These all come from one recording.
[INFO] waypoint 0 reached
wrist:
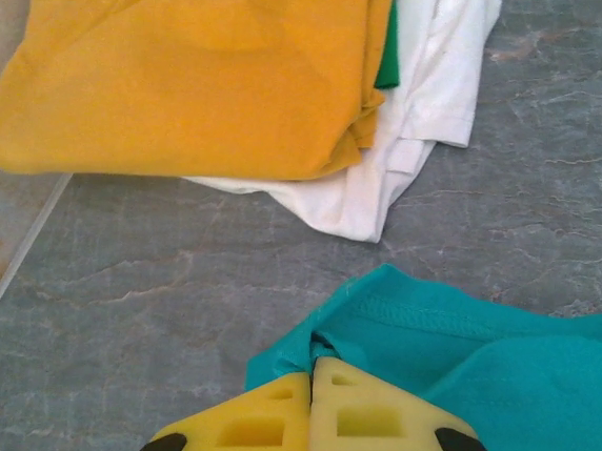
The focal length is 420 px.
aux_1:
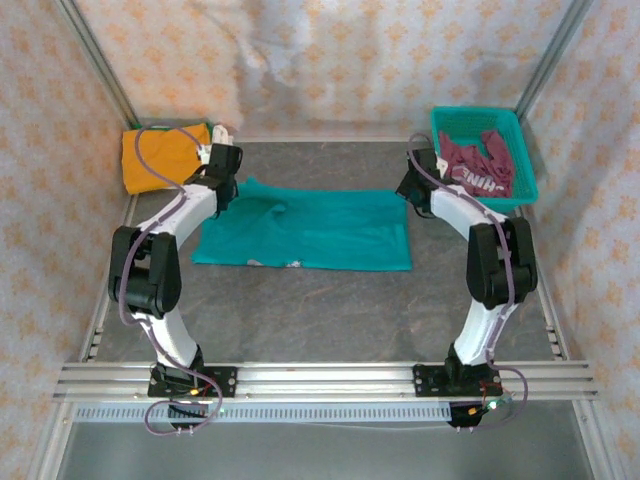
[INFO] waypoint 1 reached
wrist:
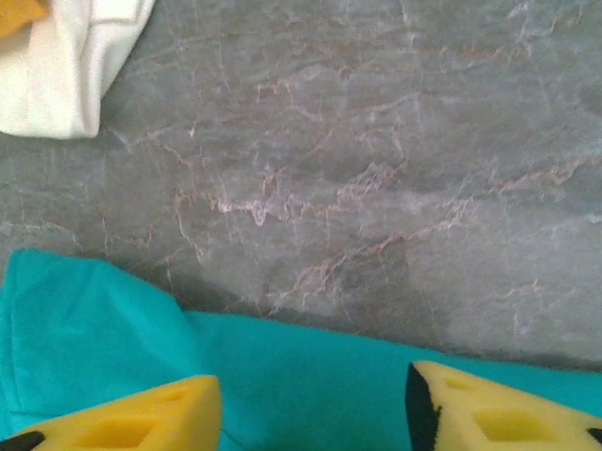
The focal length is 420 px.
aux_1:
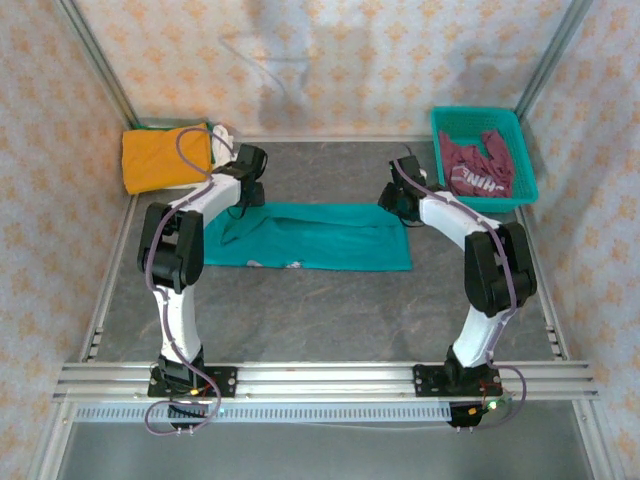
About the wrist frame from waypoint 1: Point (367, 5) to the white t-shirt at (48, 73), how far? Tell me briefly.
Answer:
Roughly 11.7 cm in a straight line.
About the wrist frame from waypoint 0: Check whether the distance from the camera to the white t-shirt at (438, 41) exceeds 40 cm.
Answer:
no
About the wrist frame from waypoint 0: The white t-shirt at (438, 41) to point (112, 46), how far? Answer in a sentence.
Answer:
They're about 19.4 cm apart.
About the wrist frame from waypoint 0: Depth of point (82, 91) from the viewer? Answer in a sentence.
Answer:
It's 24.7 cm away.
